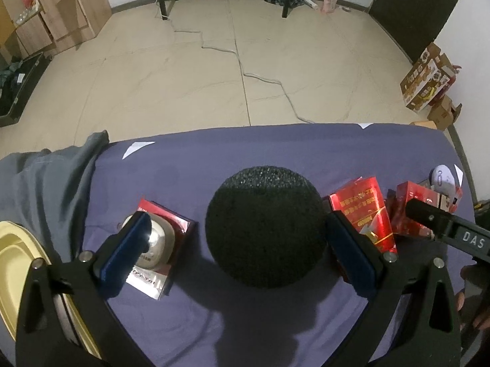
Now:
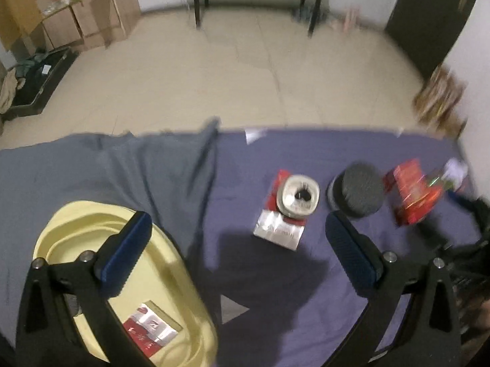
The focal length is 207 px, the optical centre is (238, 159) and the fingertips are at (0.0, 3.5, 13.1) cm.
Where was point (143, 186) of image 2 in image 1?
[36, 208]
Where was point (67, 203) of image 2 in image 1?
out of view
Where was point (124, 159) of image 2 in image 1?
[29, 180]
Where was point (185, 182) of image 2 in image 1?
[60, 207]
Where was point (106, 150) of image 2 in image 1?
[21, 172]
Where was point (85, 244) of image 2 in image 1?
[10, 259]
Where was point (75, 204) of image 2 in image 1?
[0, 224]
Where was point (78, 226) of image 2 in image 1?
[3, 244]
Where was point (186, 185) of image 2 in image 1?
[59, 209]
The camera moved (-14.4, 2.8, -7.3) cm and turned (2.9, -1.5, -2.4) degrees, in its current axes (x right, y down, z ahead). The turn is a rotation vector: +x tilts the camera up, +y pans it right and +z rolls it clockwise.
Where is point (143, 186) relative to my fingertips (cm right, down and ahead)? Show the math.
Same point in image 1: (36, 208)
Lens distortion: too large to triangulate
Depth ≈ 24.1 cm
Right of the camera ≈ -12.0 cm
Down from the camera ≈ 3.5 cm
Offset = (right, down, depth) - fingertips = (-12.0, 3.5, 24.1) - (0.0, 3.5, 13.1) = (-12.0, 0.0, 11.0) cm
Would the fingertips close on that exact spot? no
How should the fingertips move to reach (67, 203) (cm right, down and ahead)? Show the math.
Same point in image 1: out of view, so can't triangulate
Depth ≈ 22.2 cm
Right of the camera ≈ -25.2 cm
Down from the camera ≈ 6.6 cm
Offset = (right, down, depth) - fingertips = (-25.2, 6.6, 22.2) - (0.0, 3.5, 13.1) = (-25.2, 3.1, 9.1) cm
Would the fingertips close on that exact spot? no
